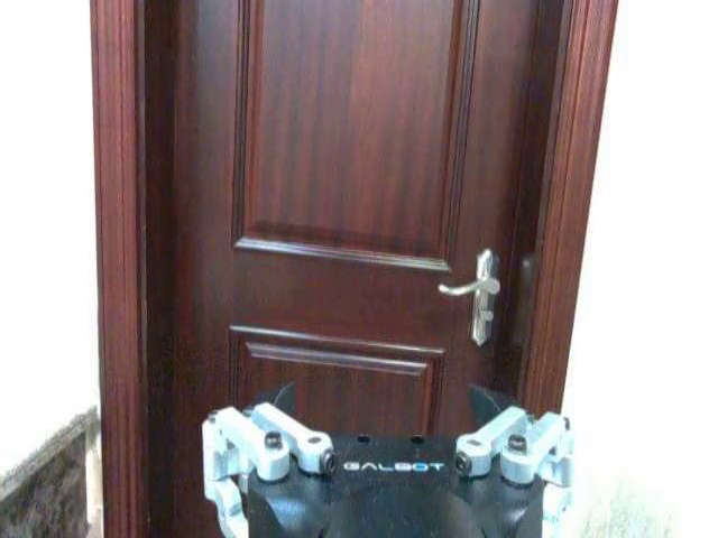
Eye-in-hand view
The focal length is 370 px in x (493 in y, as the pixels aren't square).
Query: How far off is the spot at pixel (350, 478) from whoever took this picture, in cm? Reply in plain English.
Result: The range from the camera to the spot at pixel (350, 478) is 13.6 cm.
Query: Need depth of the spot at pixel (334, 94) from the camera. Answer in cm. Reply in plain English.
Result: Looking through the camera, the spot at pixel (334, 94) is about 71.5 cm away.
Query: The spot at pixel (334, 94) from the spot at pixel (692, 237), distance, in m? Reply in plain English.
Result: A straight line from the spot at pixel (334, 94) to the spot at pixel (692, 237) would be 0.674 m long.
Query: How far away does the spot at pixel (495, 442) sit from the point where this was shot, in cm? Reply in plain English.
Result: The camera sees the spot at pixel (495, 442) at a depth of 14.2 cm.
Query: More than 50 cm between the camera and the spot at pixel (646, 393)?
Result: yes
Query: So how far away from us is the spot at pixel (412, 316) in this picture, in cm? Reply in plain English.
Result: Seen from the camera, the spot at pixel (412, 316) lies at a depth of 75.8 cm.
